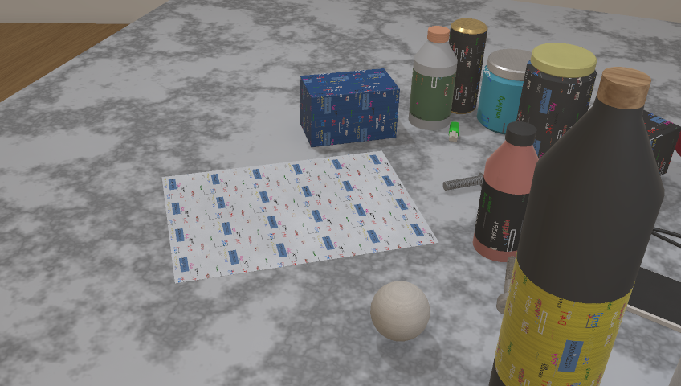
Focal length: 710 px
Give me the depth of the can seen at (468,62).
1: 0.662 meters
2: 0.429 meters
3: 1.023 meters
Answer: 3
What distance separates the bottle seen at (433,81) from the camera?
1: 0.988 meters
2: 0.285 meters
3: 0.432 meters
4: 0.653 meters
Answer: 1
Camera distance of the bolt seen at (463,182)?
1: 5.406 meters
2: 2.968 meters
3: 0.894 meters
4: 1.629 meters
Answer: 3
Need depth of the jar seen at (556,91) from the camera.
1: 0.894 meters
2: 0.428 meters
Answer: 1
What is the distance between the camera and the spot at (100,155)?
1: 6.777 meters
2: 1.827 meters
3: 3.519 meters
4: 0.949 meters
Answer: 4
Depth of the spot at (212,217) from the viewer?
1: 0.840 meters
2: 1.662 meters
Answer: 1
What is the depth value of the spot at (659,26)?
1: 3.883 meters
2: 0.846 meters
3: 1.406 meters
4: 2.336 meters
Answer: 3
